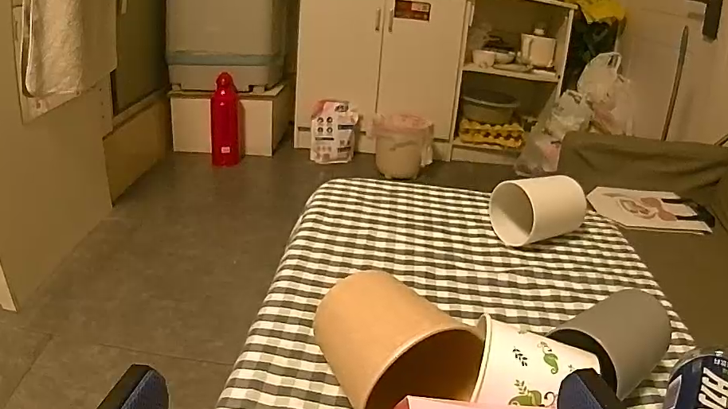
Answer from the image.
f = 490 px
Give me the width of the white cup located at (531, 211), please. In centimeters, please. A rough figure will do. Best guess: 7cm.
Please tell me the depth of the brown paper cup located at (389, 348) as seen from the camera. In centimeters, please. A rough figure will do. It's about 25cm away.
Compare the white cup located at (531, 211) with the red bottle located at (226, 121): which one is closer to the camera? The white cup sits closer.
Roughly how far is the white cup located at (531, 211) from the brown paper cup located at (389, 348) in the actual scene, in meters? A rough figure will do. Best guess: 0.34m.
